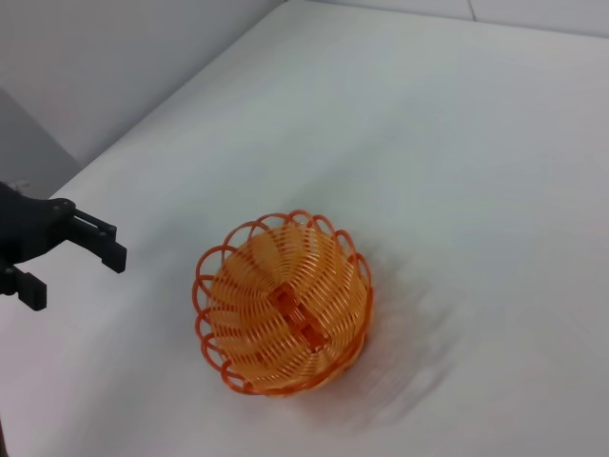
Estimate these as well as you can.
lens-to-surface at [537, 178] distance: 0.428m.
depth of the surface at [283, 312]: 0.429m.
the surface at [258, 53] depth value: 0.781m.
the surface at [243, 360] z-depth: 0.416m.
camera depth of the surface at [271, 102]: 0.676m.
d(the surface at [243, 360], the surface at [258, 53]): 0.494m.
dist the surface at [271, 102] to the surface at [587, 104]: 0.348m.
